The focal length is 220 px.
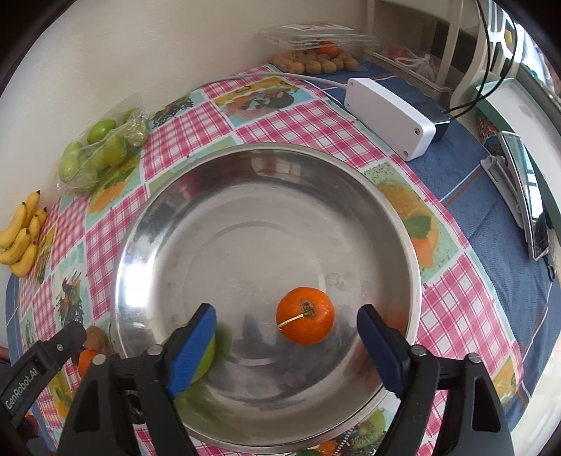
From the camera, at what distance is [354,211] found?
16.0 cm

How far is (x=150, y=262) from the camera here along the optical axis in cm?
16.9

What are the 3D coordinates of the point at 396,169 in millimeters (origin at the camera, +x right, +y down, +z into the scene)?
(114, -79, 188)

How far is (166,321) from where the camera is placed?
15.6cm

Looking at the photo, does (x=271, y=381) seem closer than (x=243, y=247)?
Yes

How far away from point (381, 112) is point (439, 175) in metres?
0.094

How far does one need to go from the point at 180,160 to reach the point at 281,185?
0.436 feet

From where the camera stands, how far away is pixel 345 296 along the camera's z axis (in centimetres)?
15.1

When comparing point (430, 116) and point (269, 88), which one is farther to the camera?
point (269, 88)

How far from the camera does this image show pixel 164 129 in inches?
10.25

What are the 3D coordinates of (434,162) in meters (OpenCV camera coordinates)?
(0.172, -0.098, 0.189)

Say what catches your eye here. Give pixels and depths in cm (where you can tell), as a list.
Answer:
- green fruit (207, 354)
- bowl (140, 225): 15.9 cm

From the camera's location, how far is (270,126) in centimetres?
22.3

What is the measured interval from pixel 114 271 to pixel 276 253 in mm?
144

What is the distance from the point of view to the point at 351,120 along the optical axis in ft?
0.714

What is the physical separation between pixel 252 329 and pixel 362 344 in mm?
81

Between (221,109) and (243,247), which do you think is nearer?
(243,247)

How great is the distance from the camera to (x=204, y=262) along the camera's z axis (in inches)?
6.81
